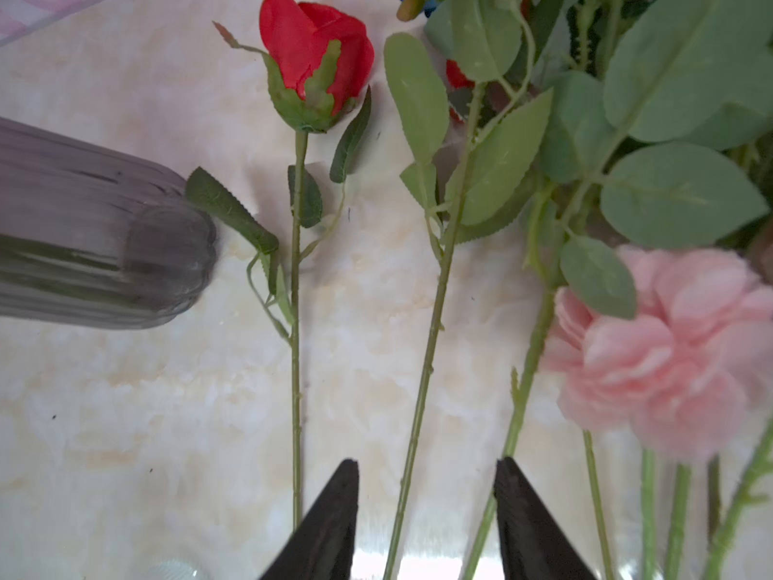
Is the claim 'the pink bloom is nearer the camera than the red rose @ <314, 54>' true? Yes.
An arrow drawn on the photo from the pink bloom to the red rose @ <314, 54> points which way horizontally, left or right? Left.
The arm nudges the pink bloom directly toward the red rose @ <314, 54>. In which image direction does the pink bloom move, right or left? Left.
